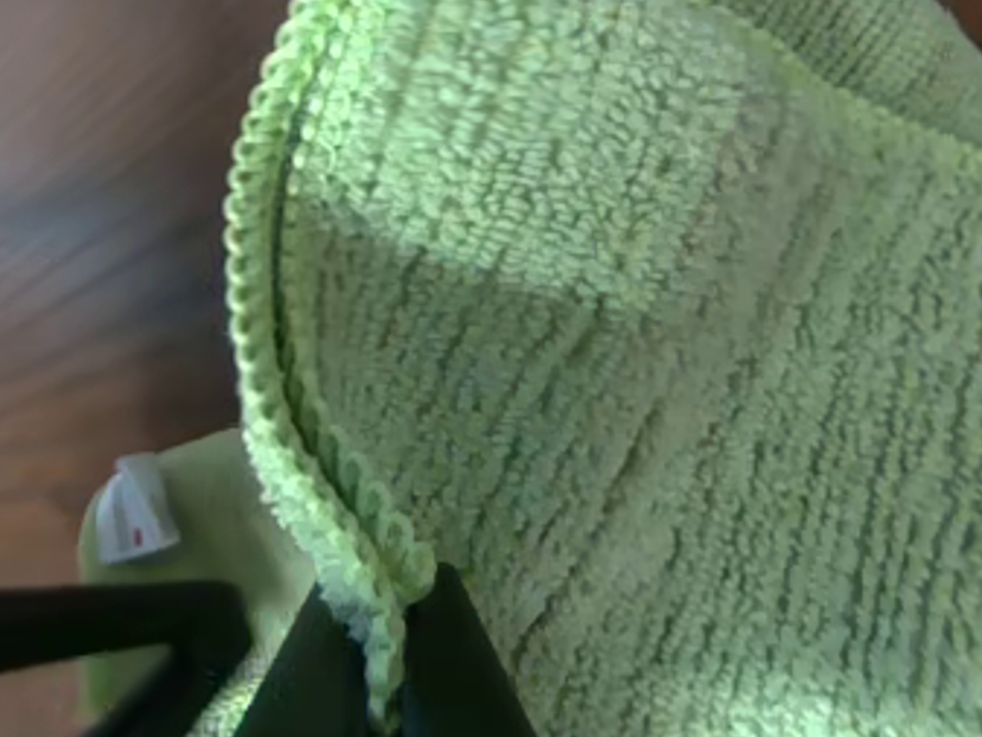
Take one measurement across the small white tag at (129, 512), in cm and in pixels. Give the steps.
Physical size: about 2.0 cm
Opposite edges: (117, 474), (142, 554)
Apparent size = sqrt((142 - 117)^2 + (554 - 474)^2) = 84 px
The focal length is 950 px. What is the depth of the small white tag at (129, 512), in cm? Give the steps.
Depth = focal length * physical size / apparent size = 950 * 2.0 / 84 = 22.6 cm
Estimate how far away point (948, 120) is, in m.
0.136
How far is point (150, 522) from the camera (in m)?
0.211
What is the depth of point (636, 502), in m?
0.126
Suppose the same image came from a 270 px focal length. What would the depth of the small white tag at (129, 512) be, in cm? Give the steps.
Depth = focal length * physical size / apparent size = 270 * 2.0 / 84 = 6.4 cm
